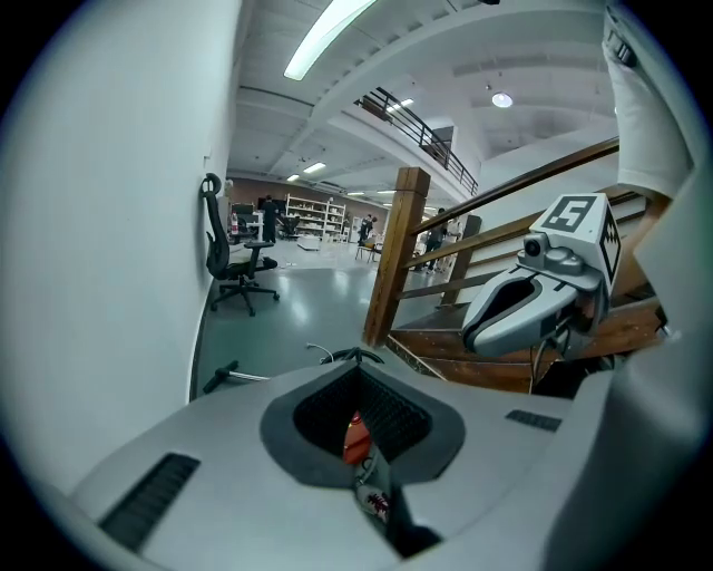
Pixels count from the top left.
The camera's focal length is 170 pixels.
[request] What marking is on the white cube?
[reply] It has black-and-white square marker patterns on its faces.
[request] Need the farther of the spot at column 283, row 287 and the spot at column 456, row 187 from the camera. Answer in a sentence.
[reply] Comparing the spot at column 283, row 287 with the spot at column 456, row 187, the object at greater depth is the spot at column 456, row 187.
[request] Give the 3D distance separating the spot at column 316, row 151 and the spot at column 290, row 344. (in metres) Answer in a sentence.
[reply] The direct distance between the spot at column 316, row 151 and the spot at column 290, row 344 works out to 4.25 metres.
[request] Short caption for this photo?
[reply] Gripper view beside a wooden staircase
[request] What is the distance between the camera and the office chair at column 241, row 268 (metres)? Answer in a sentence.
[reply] From the viewpoint of this photo, the office chair at column 241, row 268 is 1.21 metres away.
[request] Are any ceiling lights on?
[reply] Yes, several are lit
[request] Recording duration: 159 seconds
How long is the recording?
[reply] 159 seconds
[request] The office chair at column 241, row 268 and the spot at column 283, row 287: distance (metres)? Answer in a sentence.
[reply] Between the office chair at column 241, row 268 and the spot at column 283, row 287, the distance is 0.83 metres.
